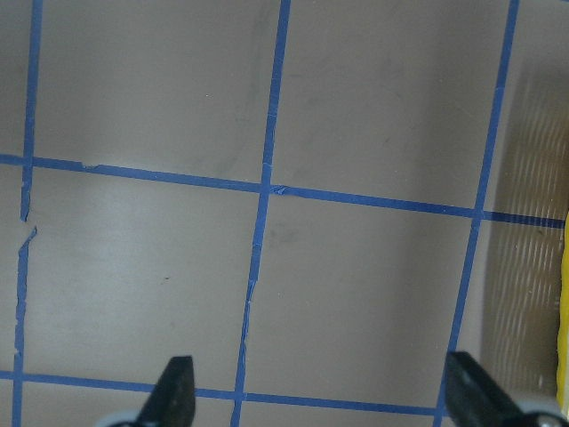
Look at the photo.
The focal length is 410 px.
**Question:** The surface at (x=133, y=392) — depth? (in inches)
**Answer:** about 18.2 inches

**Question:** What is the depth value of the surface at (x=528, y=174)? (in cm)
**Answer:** about 45.4 centimetres

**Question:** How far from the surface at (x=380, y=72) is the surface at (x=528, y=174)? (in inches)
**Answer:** about 7.9 inches

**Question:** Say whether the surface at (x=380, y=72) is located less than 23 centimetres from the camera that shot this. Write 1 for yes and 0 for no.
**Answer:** 0

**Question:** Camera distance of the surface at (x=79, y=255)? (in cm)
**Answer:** about 43.8 centimetres

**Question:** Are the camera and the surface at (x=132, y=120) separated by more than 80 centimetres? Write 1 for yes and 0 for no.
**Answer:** 0

